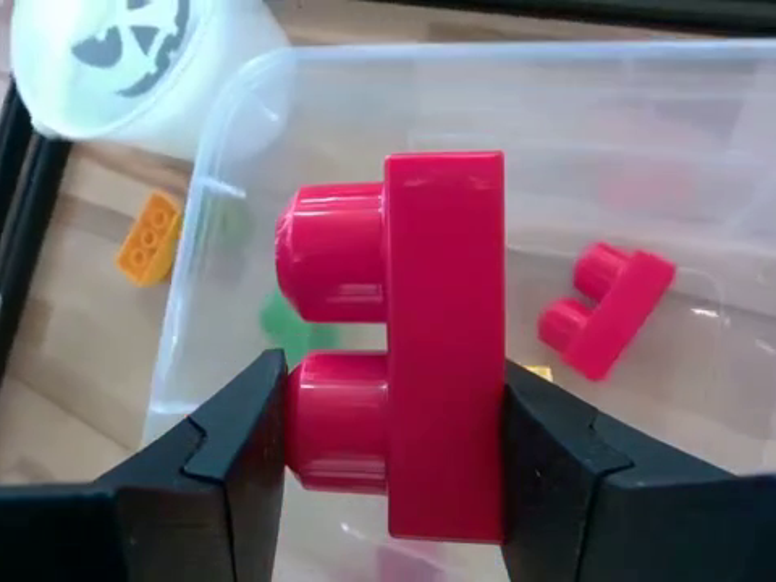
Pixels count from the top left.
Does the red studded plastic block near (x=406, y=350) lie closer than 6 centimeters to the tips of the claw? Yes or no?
Yes.
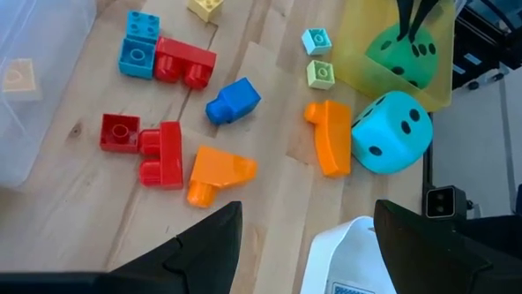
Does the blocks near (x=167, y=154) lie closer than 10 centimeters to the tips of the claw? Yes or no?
No.
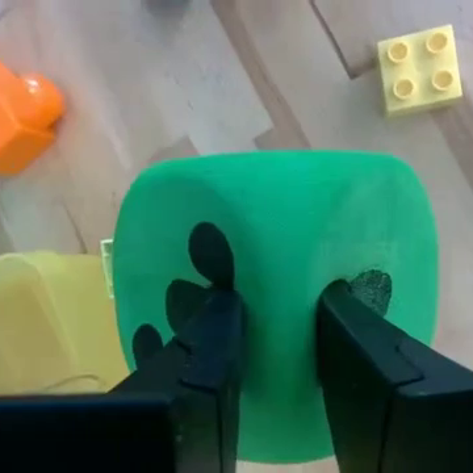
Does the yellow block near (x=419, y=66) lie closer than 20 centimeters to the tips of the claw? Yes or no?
Yes.
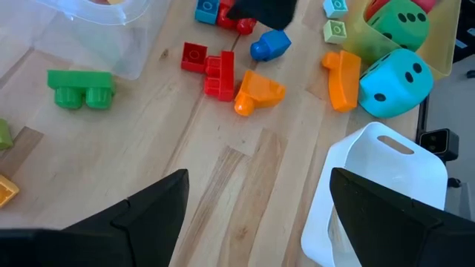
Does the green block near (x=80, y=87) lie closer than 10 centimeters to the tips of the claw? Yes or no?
No.
